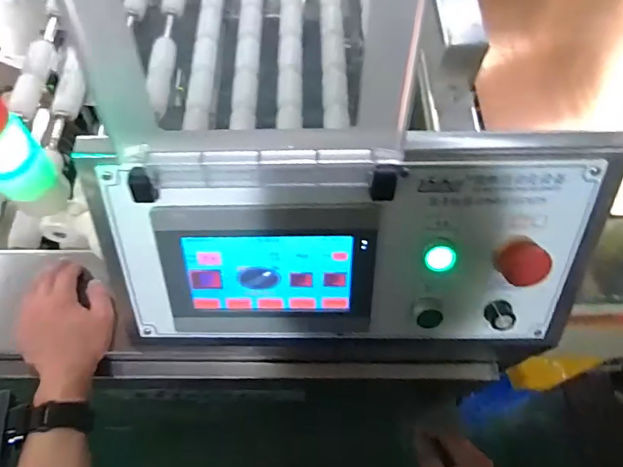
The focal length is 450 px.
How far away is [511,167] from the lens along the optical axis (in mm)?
376

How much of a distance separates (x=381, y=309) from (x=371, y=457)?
49.4cm

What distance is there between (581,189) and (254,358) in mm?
412

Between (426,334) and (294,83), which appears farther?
(294,83)

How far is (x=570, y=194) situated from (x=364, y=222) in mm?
173

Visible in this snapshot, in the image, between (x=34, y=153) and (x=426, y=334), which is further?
(x=426, y=334)

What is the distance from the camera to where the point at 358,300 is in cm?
44.0

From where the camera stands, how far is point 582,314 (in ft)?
1.90

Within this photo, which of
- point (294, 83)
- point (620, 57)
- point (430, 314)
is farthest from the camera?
point (620, 57)

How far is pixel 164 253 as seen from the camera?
1.345 ft

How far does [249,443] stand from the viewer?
0.89m

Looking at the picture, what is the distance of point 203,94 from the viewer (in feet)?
2.66

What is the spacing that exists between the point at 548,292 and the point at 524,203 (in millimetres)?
107

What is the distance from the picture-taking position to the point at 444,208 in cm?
39.4

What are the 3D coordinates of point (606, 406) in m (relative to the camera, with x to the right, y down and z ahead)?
(1.001, 0.588, 1.585)

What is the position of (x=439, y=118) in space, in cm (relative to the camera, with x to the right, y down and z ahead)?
(18.8, -16.9, 67.3)

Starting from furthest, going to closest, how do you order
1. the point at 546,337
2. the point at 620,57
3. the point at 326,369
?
the point at 620,57
the point at 326,369
the point at 546,337

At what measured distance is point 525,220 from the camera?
0.41m

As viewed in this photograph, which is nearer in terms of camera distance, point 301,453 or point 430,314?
point 430,314

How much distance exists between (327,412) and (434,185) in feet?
2.04

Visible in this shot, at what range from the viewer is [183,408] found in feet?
2.85

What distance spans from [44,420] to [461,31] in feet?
2.37

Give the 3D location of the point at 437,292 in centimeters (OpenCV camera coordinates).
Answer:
(12.2, 5.7, 44.6)
